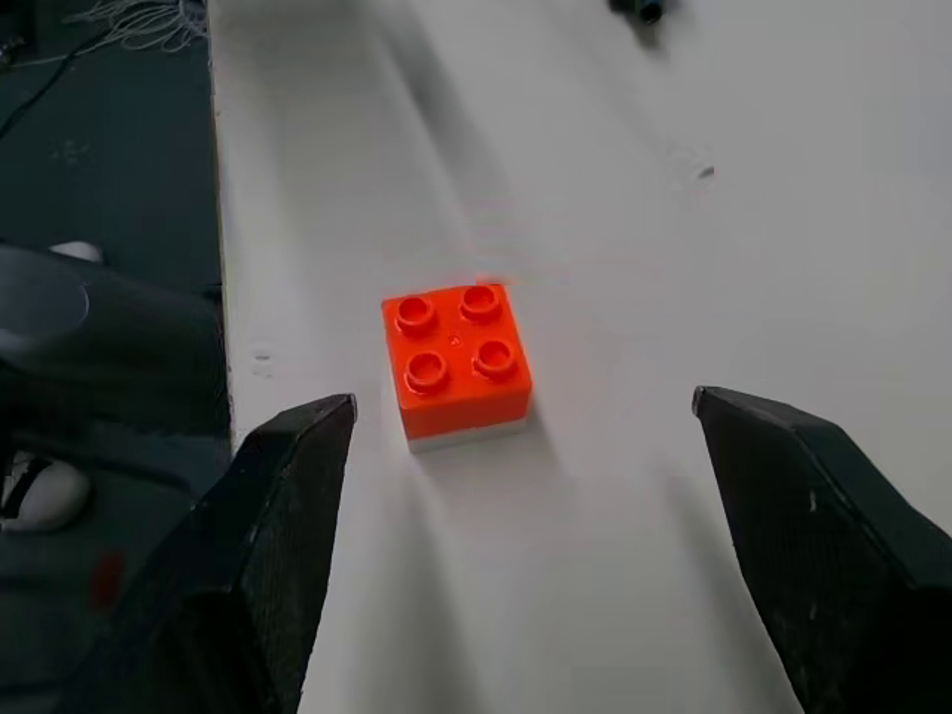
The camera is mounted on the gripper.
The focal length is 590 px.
Q: To grasp the brick, what opening width is needed? No need to be exact.
A: 3cm
